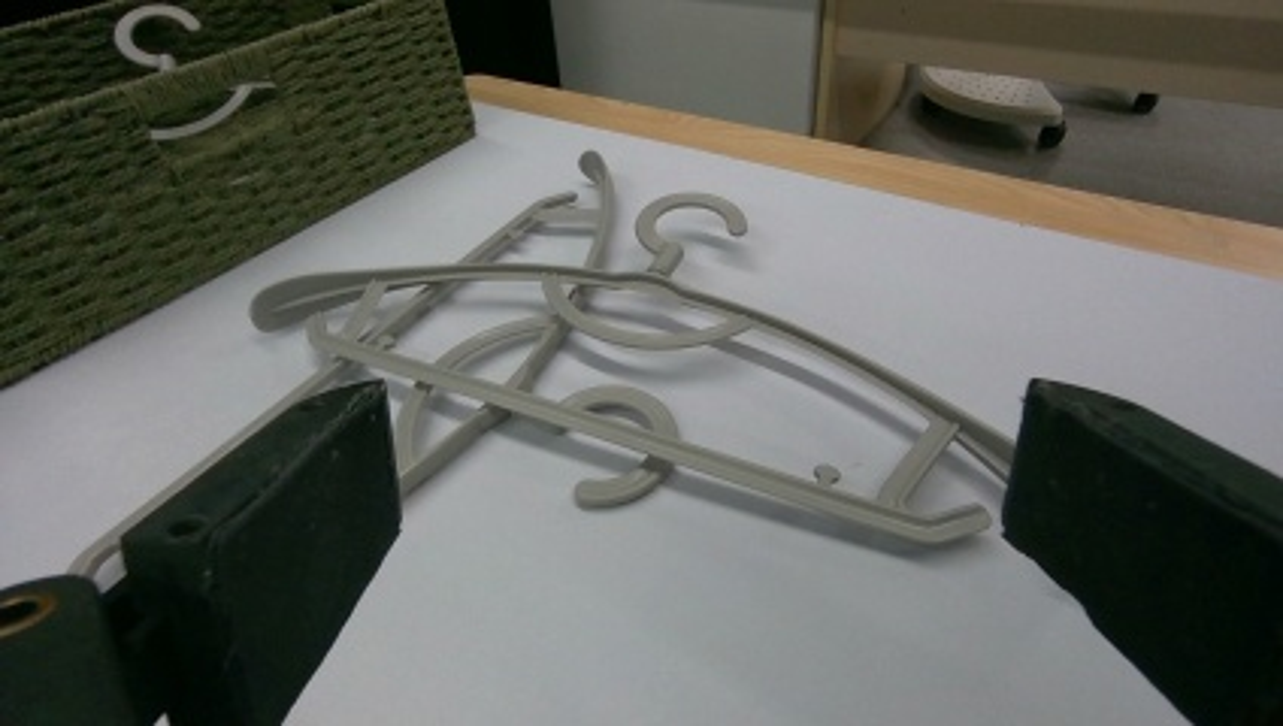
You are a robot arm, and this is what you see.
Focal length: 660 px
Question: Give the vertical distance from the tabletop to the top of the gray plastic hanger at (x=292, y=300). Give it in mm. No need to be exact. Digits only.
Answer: 22

